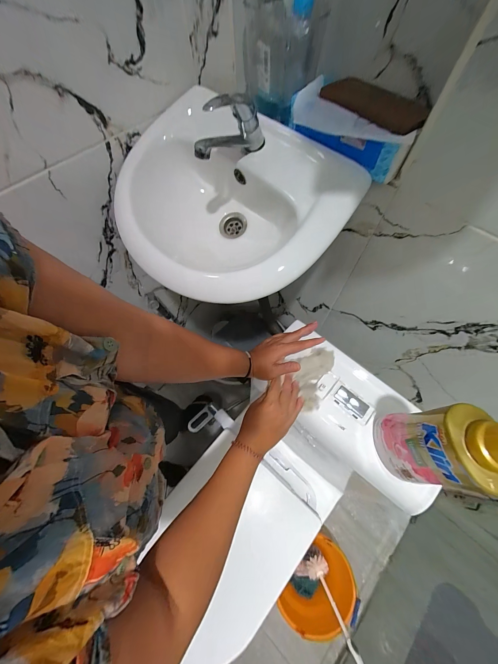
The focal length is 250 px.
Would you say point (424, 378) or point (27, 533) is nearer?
point (27, 533)

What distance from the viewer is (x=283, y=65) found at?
0.412 metres

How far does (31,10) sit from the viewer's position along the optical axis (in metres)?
0.306

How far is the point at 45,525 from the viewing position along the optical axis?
170 millimetres

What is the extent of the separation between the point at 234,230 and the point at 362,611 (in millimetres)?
1320

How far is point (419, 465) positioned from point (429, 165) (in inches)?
15.86

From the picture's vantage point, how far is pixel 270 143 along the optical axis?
410 millimetres

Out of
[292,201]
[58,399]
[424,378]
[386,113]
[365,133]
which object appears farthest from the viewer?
[424,378]

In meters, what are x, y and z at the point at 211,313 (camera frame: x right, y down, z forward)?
(-0.164, -0.083, 1.084)

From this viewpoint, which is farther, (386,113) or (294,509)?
(294,509)

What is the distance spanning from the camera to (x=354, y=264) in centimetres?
53.8

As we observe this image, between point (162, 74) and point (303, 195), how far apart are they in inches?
13.43

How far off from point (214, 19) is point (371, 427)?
709mm

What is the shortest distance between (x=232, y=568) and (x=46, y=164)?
0.941 m

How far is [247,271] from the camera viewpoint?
37.7 cm

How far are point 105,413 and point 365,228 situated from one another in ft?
1.643

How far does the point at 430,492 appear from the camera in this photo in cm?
40.1

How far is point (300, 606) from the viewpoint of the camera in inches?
32.73

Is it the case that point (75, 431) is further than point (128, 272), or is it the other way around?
point (128, 272)

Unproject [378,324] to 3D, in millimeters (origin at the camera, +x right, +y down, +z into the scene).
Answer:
(315, -19, 599)

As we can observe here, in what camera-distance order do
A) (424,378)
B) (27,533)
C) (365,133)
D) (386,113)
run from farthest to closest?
(424,378) > (386,113) > (365,133) > (27,533)

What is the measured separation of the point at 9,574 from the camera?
14.1 centimetres

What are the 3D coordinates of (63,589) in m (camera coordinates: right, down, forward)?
(-0.119, 0.165, 0.158)
